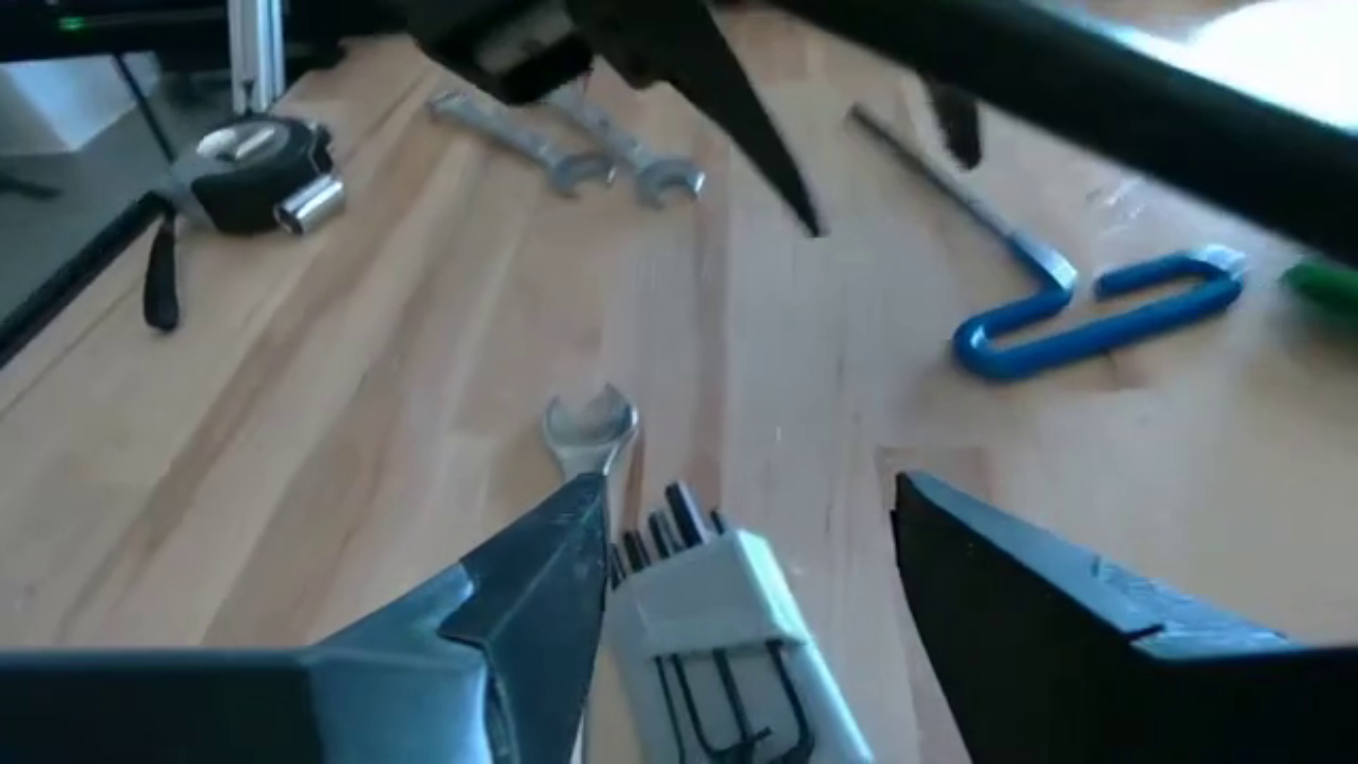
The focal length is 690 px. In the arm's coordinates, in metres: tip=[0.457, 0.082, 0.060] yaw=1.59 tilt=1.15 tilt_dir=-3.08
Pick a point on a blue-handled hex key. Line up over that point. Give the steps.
Blue-handled hex key: pixel (1108, 332)
Where the gripper would land: (763, 651)
Error right in the image ≈ 0.116 m
Error up in the image ≈ 0.101 m
Image right, in the arm's axes = (cos(yaw), sin(yaw)) = (cos(1.59), sin(1.59)) = (-0.019, 1.000)
Image up, in the arm's axes = (-sin(yaw), cos(yaw)) = (-1.000, -0.019)
Move = error right × image right + error up × image up = 0.116 × (-0.019, 1.000) + 0.101 × (-1.000, -0.019) = (-0.103, 0.114) m
Target = tip + move = (0.457, 0.082) + (-0.103, 0.114) = (0.354, 0.196) m
Length of the move = √((-0.103)² + 0.114²) = 0.154 m
Lined up before moving (within 0.02 m)? 0.154 ≥ 0.02, so no
